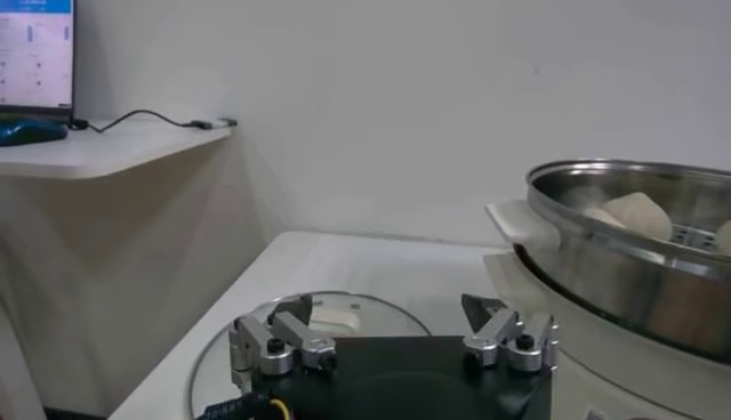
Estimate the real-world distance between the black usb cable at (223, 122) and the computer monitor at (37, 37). 36.6cm.
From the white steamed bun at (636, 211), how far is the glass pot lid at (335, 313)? 33.8cm.
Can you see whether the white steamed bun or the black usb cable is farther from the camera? The black usb cable.
